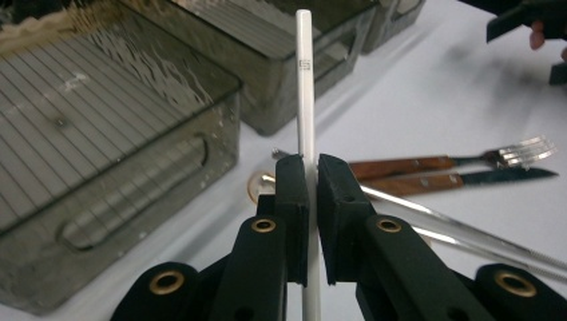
(1) What is the depth value of point column 519, row 96? Report lengths in inches. Number only.
Solution: 13.5
(2) If you measured from the camera, how much farther would point column 39, row 240 be than point column 153, row 297? Report lengths in inches. Number only.
Solution: 2.6
(3) Determine whether point column 260, row 191 is located at a distance greater than 10 inches from the camera. Reply YES or NO.
Solution: NO
(4) How far off is point column 39, row 76 from whoever took this picture? Report lengths in inches. Number only.
Solution: 10.1
(5) Find the distance between point column 495, row 177 and the camera. Report lengths in inches. Number only.
Solution: 9.9
(6) What's the range from the camera to point column 86, row 221? Report lengths in inches. Number only.
Solution: 5.3
(7) Please give distance of point column 519, row 96 from point column 39, row 76. Report lengths in inches. Number only.
Solution: 19.9
